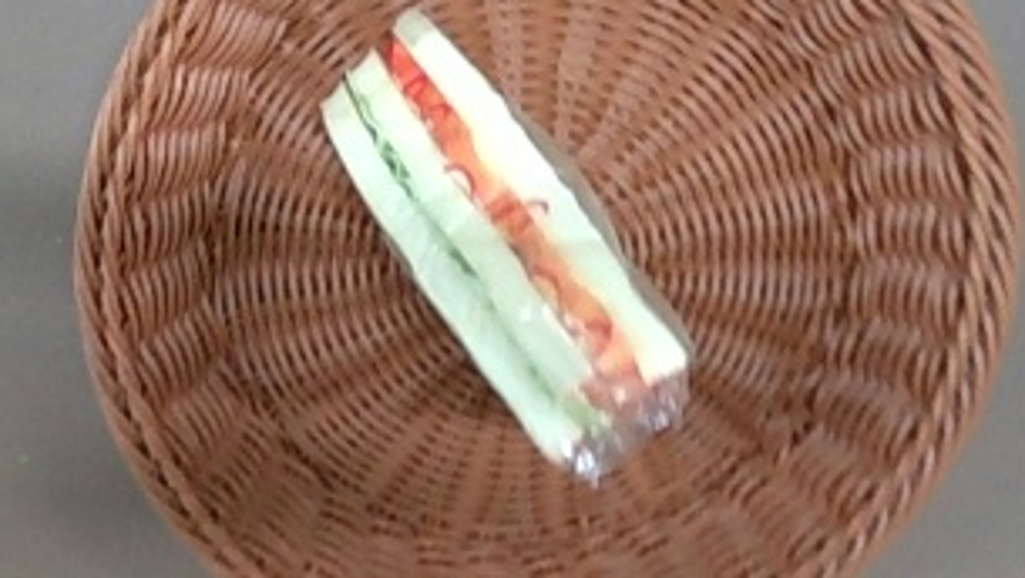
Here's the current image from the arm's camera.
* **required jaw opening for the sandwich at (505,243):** 2.1 inches
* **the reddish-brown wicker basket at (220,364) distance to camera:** 18.2 inches
